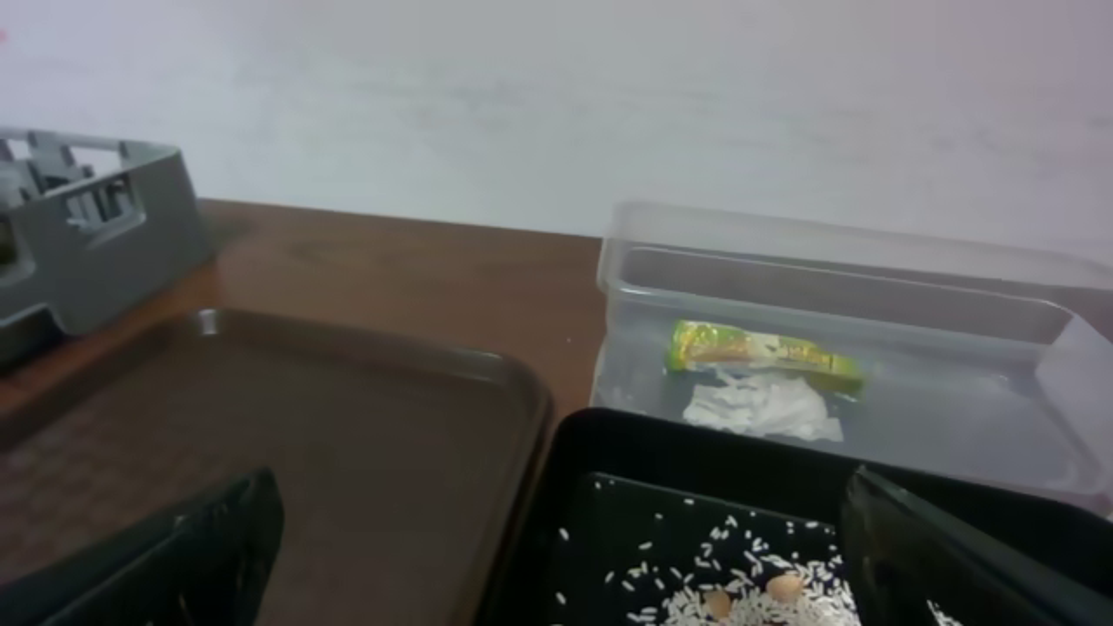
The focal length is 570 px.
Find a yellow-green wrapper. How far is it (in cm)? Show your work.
Location: (708, 345)
Edges: (672, 343), (858, 368)
Size in pixels = sqrt((858 - 672)^2 + (368 - 343)^2) = 188 px
True size ≈ 13.2 cm
Depth = focal length * true size / size in pixels = 570 * 13.2 / 188 = 40.0 cm
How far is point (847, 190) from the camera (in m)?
0.55
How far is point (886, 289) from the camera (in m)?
0.38
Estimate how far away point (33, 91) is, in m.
0.63
